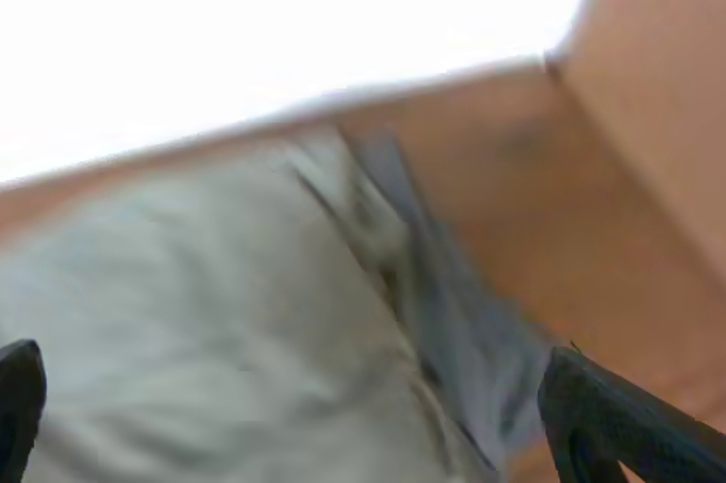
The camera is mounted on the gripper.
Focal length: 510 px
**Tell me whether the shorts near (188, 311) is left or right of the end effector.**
left

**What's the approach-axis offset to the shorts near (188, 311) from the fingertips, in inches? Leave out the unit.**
8.5

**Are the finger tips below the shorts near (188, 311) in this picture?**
yes

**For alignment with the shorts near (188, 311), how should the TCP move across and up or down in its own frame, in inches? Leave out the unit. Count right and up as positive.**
-2.9, -5.7

